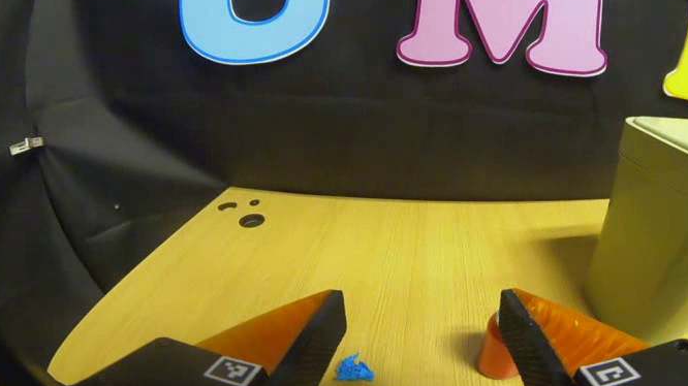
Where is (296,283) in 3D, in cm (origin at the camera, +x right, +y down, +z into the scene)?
(-7.4, 15.1, 47.1)

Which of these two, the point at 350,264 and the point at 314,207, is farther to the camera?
the point at 314,207

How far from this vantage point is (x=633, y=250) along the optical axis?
10.14 inches

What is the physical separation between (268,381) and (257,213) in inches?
23.59

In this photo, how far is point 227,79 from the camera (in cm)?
55.6

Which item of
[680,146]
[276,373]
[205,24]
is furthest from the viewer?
[205,24]

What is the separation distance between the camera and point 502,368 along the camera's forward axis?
264 millimetres

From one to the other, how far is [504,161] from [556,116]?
138mm

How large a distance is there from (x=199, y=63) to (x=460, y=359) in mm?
666

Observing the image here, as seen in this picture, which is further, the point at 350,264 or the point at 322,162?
the point at 322,162

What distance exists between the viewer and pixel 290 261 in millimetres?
519

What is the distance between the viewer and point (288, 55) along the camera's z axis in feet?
1.664

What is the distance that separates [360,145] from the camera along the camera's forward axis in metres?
0.601

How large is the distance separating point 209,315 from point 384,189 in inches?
16.45

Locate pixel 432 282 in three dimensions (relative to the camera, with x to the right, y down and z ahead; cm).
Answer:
(12.1, 15.0, 45.3)

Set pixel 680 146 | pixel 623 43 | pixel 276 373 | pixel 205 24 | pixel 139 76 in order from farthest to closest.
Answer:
pixel 139 76
pixel 205 24
pixel 623 43
pixel 680 146
pixel 276 373

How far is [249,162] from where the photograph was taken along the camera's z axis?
681mm

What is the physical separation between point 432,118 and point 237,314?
46.6 cm

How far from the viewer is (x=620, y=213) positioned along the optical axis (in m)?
0.288

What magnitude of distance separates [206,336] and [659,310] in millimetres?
521

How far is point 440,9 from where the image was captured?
0.414 metres

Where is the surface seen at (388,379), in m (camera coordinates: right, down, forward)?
(0.034, 0.233, 0.308)
